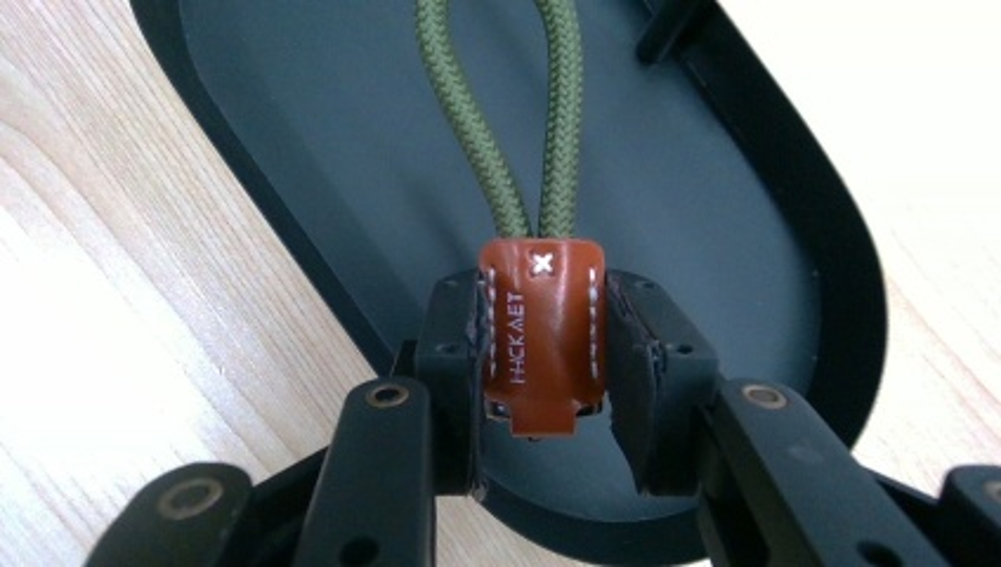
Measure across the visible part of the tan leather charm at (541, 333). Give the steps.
Physical size: about 3.6 cm
Edge pixels: (541, 239), (541, 435)
Size in the image = 435 - 239 = 196 px
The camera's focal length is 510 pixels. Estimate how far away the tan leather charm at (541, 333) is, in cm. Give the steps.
Distance from the camera = focal length * physical size / size in the image = 510 * 3.6 / 196 = 9.4 cm
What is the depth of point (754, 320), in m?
0.187
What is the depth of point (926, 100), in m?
0.194
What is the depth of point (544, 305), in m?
0.094
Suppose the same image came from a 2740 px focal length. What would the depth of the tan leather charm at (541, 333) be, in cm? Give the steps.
Distance from the camera = focal length * physical size / size in the image = 2740 * 3.6 / 196 = 50.3 cm
